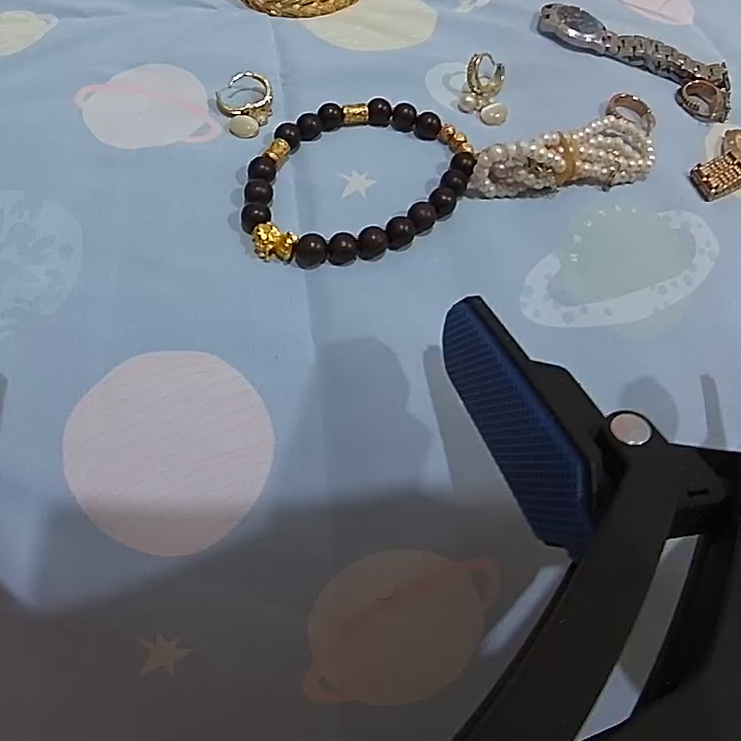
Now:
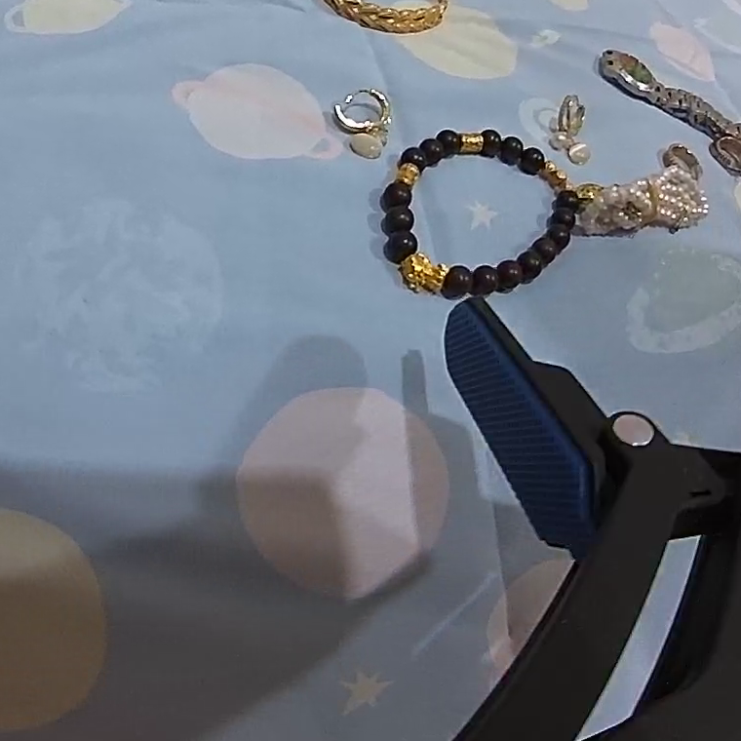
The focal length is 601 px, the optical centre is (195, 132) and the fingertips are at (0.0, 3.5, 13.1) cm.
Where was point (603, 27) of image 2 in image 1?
out of view
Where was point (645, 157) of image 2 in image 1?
[583, 112]
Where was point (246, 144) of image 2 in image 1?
[129, 136]
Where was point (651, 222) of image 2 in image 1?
[574, 179]
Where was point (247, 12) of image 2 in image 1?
[159, 16]
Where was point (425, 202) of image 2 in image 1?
[296, 175]
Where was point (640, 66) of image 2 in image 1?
[585, 17]
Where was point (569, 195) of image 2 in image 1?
[465, 157]
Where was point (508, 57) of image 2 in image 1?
[425, 25]
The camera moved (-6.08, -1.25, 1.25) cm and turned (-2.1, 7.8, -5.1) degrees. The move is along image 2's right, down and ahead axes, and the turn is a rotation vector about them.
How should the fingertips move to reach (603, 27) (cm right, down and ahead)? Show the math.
Match in image 1: out of view, so can't triangulate
Depth ≈ 23.4 cm
Right of the camera ≈ 19.3 cm
Down from the camera ≈ -5.0 cm
From the fingertips = (right, down, depth) − fingertips = (19.3, -5.0, 23.4) − (0.0, 3.5, 13.1) = (19.3, -8.5, 10.3) cm
Between the fingers? no
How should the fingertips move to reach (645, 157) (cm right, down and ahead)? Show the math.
Match in image 1: (583, 112)
Lens distortion: too large to triangulate
Depth ≈ 17.9 cm
Right of the camera ≈ 16.9 cm
Down from the camera ≈ 0.9 cm
From the fingertips = (right, down, depth) − fingertips = (16.9, 0.9, 17.9) − (0.0, 3.5, 13.1) = (16.9, -2.6, 4.8) cm
Between the fingers? no
